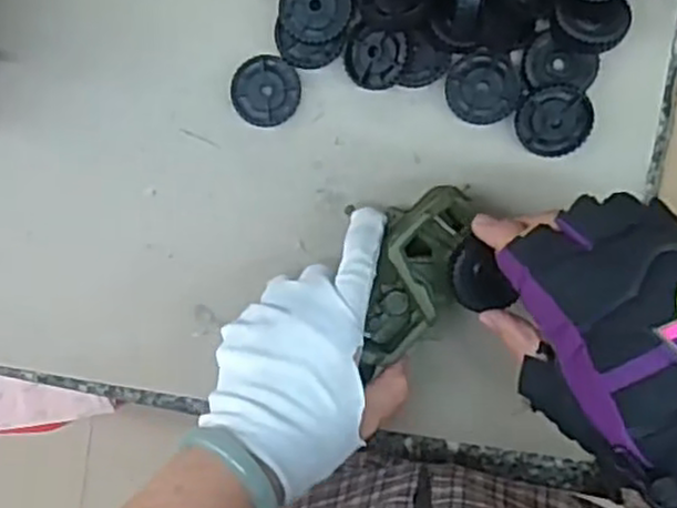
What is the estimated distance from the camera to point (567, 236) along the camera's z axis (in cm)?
38.2

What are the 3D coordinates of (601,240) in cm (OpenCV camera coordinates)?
(12.0, -0.6, 37.7)

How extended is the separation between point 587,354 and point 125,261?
0.302 meters

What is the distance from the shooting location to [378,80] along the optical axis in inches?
19.36

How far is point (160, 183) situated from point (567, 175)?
0.859 feet

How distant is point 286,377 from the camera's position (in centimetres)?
40.6

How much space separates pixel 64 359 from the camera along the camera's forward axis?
0.521m

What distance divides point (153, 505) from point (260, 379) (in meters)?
0.086

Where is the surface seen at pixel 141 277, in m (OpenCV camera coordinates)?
(-0.135, 0.016, 0.517)

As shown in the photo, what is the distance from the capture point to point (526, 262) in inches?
14.81

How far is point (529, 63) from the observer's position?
0.495 meters

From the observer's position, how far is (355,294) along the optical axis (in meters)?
0.431

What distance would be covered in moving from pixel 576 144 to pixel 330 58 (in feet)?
0.526

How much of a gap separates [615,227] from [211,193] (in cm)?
25.4

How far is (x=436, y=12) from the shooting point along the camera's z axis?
0.475m

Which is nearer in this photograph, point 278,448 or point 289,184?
point 278,448

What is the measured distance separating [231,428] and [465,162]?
232 millimetres

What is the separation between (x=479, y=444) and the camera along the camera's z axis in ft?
1.725

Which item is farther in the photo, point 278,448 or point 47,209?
point 47,209

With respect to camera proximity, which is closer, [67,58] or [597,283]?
[597,283]

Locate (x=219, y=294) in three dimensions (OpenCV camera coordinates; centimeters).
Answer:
(-8.1, 2.7, 51.6)
